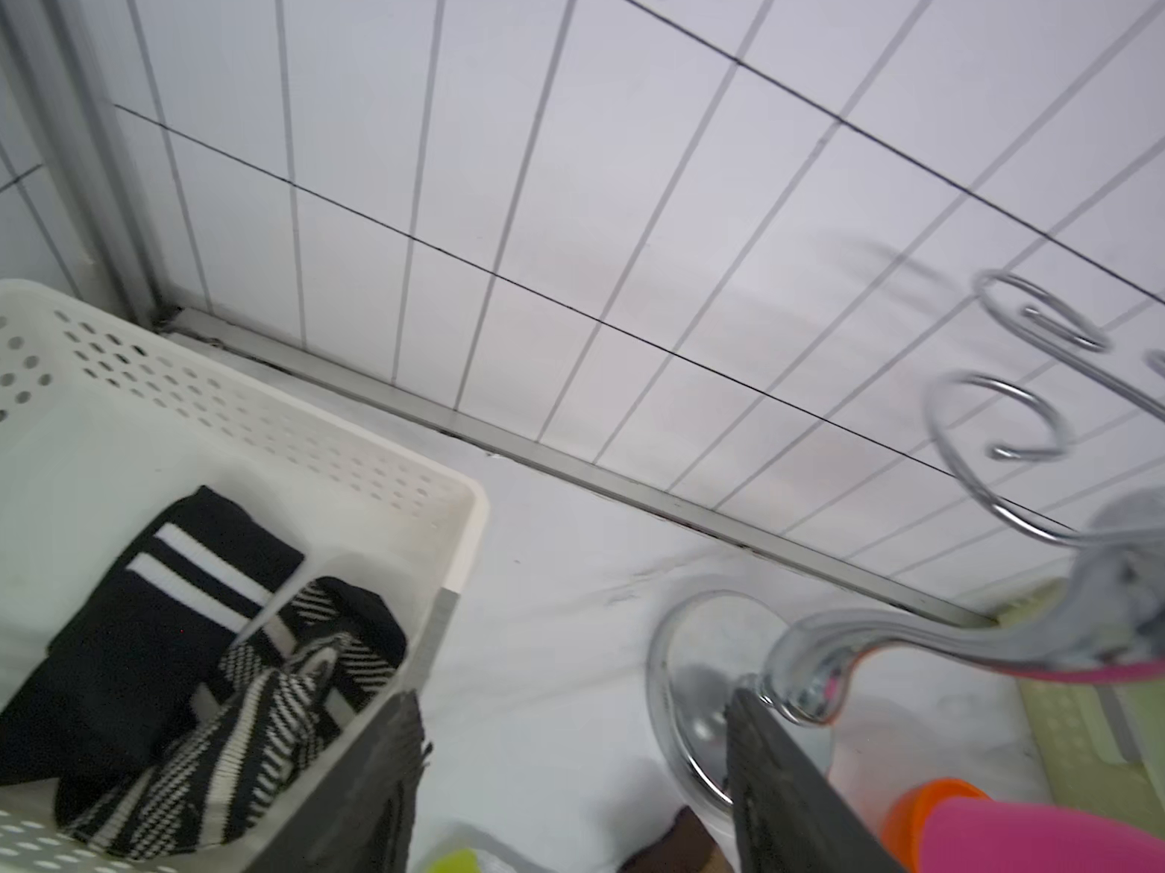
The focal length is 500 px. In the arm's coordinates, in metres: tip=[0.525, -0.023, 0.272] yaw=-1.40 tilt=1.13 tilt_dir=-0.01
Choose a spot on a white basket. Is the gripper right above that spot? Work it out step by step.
White basket: pixel (279, 420)
Spot straight below the gripper: (397, 781)
Gap right in the image ≈ -0.111 m
Gap up in the image ≈ 0.174 m
Image right, in the arm's axes = (cos(yaw), sin(yaw)) = (cos(-1.40), sin(-1.40)) = (0.170, -0.985)
Image up, in the arm's axes = (-sin(yaw), cos(yaw)) = (0.985, 0.170)
Move = gap right × image right + gap up × image up = -0.111 × (0.170, -0.985) + 0.174 × (0.985, 0.170) = (0.153, 0.139) m
Target = tip + move = (0.525, -0.023) + (0.153, 0.139) = (0.678, 0.116) m
Length of the move = √(0.153² + 0.139²) = 0.207 m
Lined up (within 0.02 m)? 0.207 ≥ 0.02, so no
